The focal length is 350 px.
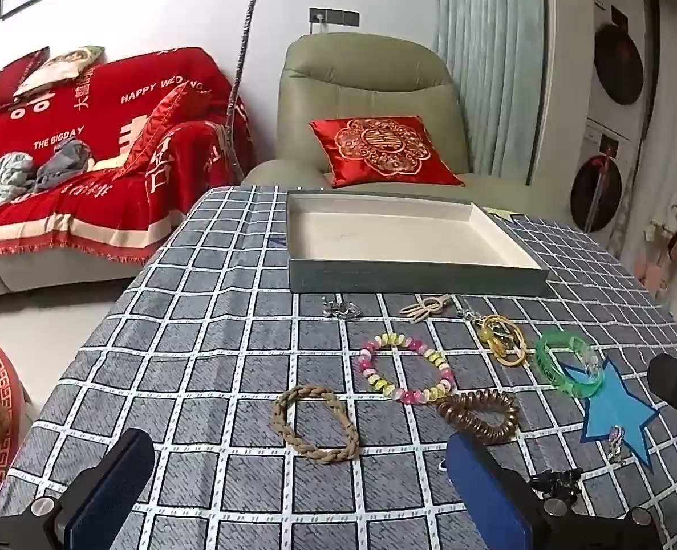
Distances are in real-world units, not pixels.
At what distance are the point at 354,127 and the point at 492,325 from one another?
1.01 m

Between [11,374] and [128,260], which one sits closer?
[11,374]

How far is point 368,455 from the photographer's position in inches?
7.43

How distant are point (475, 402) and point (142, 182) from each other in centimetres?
106.6

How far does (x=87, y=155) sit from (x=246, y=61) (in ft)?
2.96

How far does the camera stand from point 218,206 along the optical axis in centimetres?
51.7

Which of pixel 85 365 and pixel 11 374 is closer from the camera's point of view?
pixel 85 365

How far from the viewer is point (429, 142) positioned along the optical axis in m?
1.19

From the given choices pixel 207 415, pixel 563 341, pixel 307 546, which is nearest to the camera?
pixel 307 546

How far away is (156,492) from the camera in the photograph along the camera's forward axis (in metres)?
0.15

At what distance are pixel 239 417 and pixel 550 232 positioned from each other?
0.63 m

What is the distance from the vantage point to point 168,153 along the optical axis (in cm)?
87.5

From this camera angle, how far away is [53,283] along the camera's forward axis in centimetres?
99.6

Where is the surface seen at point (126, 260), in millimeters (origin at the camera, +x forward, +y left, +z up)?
(970, 661, 68)

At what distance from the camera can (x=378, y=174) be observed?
1.02 meters

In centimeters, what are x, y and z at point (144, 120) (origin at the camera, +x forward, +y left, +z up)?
(130.2, 83.1, 73.4)

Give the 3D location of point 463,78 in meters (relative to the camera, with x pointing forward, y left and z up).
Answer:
(1.412, -0.608, 0.948)

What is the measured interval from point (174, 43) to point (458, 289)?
188.1 centimetres

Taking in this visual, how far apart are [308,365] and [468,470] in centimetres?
17.6

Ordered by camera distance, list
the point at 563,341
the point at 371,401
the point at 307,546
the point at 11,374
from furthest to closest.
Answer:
the point at 11,374 → the point at 563,341 → the point at 371,401 → the point at 307,546

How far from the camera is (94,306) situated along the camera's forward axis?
44.77 inches

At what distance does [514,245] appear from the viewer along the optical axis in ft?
1.40
